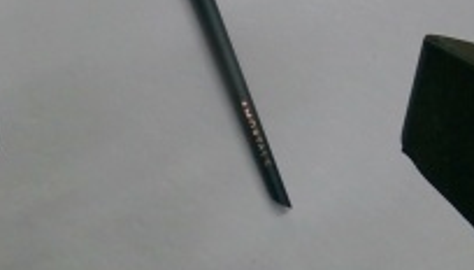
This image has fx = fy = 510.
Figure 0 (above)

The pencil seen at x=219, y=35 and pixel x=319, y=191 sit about 65 millimetres from each other.
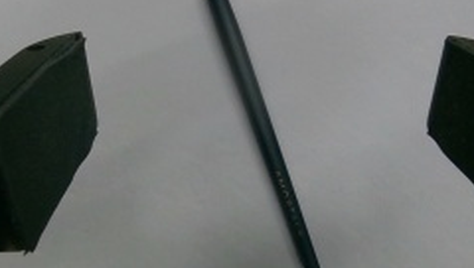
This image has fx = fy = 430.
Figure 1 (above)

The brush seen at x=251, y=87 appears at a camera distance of 157 millimetres.
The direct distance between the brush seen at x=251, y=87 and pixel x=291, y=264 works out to 64 millimetres.
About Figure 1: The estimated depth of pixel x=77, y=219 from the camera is 146 millimetres.
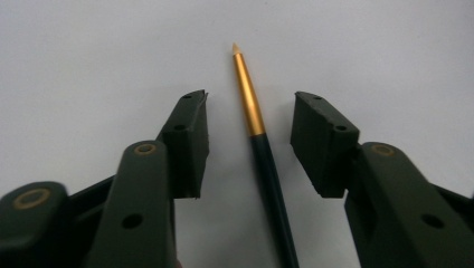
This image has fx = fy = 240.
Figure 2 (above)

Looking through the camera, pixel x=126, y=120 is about 106 millimetres away.
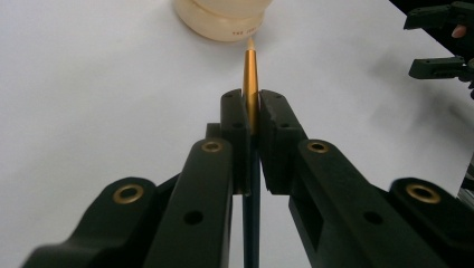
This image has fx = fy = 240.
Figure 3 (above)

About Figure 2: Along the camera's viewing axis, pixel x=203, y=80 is 107 millimetres out.
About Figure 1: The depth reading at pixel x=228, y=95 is 158 millimetres.
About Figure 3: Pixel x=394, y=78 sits 340 millimetres from the camera.
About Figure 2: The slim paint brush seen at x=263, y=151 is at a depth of 104 millimetres.
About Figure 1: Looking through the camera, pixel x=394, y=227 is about 158 millimetres away.
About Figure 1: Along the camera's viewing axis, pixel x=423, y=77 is 169 millimetres out.
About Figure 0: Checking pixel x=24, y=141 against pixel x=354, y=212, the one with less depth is pixel x=24, y=141.
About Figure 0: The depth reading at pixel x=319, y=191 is 179 millimetres.
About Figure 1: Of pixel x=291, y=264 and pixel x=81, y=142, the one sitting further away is pixel x=291, y=264.
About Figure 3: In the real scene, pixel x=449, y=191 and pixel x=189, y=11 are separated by 354 millimetres, point to point.
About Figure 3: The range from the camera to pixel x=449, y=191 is 282 millimetres.
